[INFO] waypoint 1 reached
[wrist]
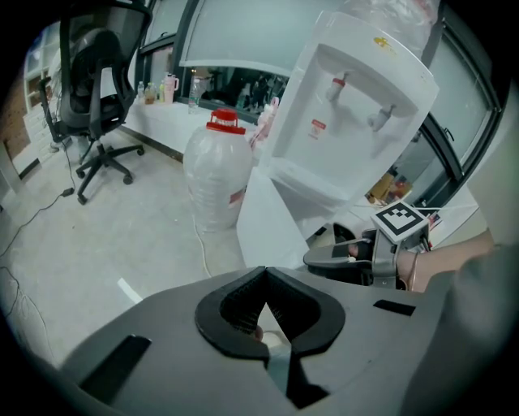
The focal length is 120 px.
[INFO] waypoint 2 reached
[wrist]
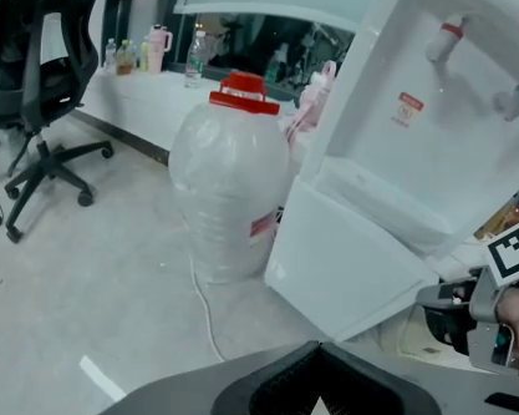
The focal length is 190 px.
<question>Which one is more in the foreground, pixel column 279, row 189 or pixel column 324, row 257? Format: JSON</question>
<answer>{"result": "pixel column 324, row 257"}</answer>
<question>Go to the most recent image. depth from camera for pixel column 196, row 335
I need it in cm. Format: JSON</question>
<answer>{"result_cm": 43.3}</answer>
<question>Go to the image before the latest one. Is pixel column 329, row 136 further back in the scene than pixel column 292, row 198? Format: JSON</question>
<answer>{"result": false}</answer>
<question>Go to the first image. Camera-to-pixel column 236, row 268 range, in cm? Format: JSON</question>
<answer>{"result_cm": 51.3}</answer>
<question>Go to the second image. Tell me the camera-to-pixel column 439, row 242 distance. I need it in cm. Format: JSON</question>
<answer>{"result_cm": 20.9}</answer>
